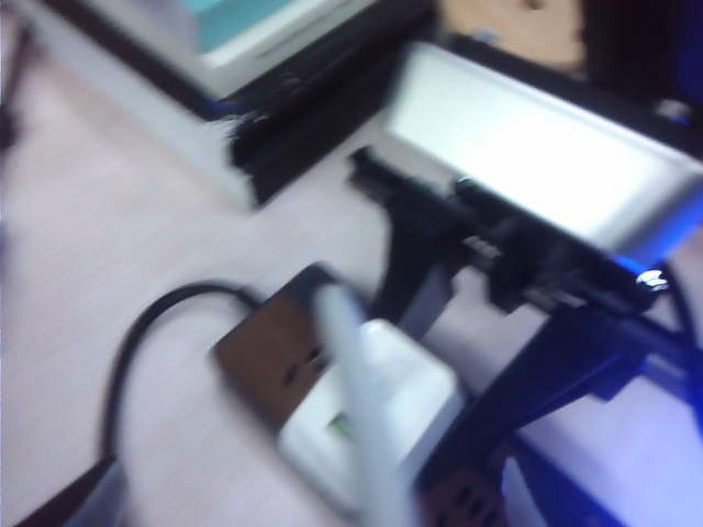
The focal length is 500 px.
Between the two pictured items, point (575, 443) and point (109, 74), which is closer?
point (575, 443)

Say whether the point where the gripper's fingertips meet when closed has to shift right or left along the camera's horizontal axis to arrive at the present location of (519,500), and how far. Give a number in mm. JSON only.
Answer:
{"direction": "right", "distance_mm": 37}

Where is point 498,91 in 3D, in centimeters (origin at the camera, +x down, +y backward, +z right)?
(-4.7, -13.5, 3.7)

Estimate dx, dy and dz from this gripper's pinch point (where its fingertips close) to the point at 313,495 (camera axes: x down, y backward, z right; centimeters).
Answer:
(6.7, -13.2, -1.2)

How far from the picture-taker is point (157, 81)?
0.28m

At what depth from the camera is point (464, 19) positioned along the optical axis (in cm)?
28.2

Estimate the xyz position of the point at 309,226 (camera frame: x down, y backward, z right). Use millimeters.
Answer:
(-23, -301, -31)

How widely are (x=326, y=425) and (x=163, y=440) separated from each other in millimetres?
121

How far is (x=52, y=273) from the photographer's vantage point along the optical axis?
27.2cm

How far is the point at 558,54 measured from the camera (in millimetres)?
271

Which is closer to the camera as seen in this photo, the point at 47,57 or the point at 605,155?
the point at 605,155

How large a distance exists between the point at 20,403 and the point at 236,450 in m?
0.11

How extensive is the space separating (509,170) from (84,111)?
1.012 feet

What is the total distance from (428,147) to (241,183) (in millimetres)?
167

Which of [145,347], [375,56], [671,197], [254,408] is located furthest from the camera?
[375,56]

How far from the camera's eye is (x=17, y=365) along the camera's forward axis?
0.25m

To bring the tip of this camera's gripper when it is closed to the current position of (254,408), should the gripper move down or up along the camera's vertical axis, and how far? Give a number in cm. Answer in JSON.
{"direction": "down", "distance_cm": 2.7}

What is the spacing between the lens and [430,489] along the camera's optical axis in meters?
0.20

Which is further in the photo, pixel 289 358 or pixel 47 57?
pixel 47 57

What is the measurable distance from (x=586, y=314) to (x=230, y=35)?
0.735 ft

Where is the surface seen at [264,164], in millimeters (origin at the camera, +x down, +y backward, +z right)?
(-58, -285, -55)

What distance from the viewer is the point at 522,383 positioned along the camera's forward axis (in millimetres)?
182

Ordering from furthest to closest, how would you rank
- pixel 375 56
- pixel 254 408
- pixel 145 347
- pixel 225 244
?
pixel 375 56 > pixel 225 244 > pixel 145 347 > pixel 254 408

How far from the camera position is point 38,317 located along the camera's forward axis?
0.26 meters

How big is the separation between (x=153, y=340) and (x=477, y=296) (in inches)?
6.95

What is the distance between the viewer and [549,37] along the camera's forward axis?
0.28m

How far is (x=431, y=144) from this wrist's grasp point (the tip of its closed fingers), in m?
0.10
